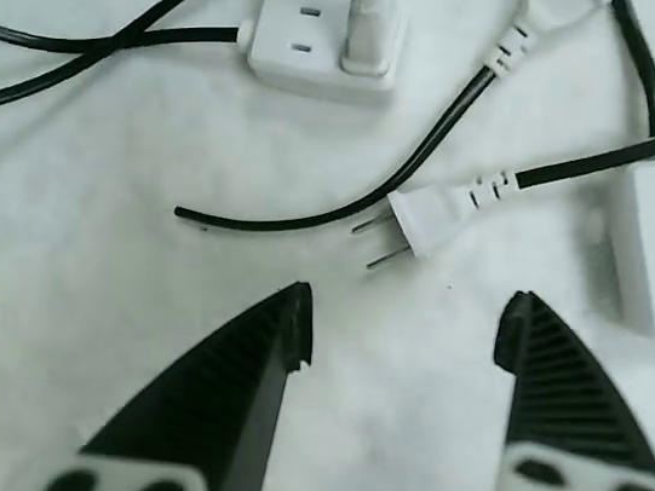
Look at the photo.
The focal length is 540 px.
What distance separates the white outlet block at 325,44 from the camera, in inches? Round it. About 7 inches from the camera.
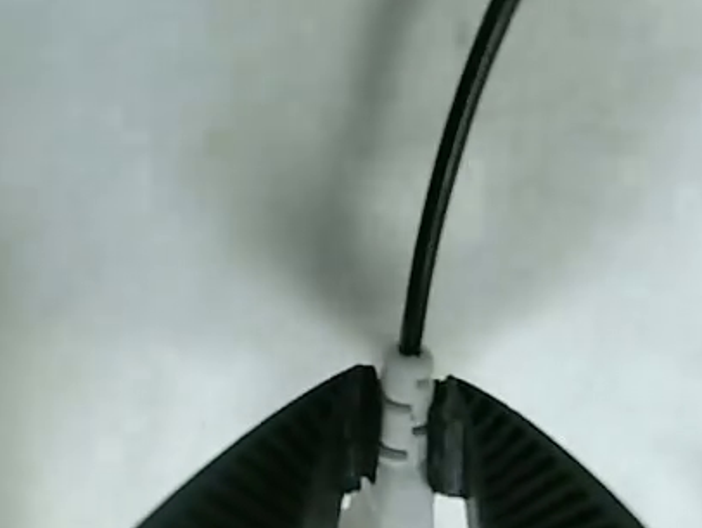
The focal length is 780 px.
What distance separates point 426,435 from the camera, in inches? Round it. About 5 inches from the camera.
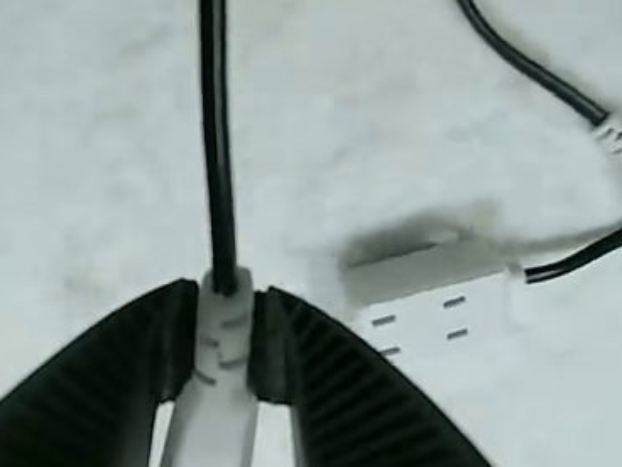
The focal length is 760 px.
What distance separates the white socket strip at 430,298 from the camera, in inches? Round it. About 9 inches from the camera.
